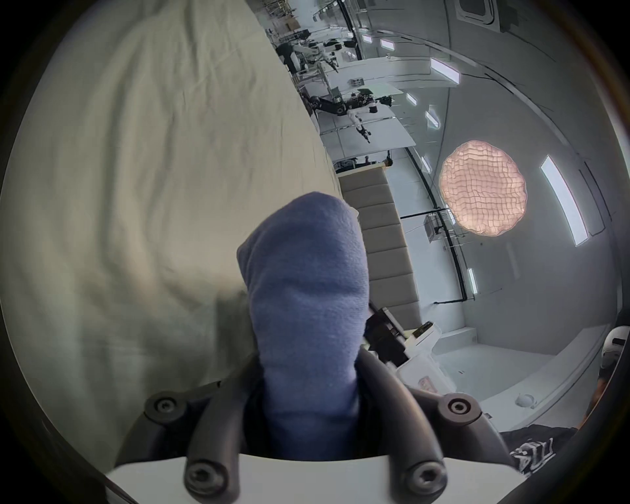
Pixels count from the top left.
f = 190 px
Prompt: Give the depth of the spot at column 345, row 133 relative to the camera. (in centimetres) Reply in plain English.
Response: The spot at column 345, row 133 appears at a camera distance of 301.8 centimetres.

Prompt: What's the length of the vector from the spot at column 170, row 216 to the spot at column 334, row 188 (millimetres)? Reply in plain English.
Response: Between the spot at column 170, row 216 and the spot at column 334, row 188, the distance is 987 millimetres.

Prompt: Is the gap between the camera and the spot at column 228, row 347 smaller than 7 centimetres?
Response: no

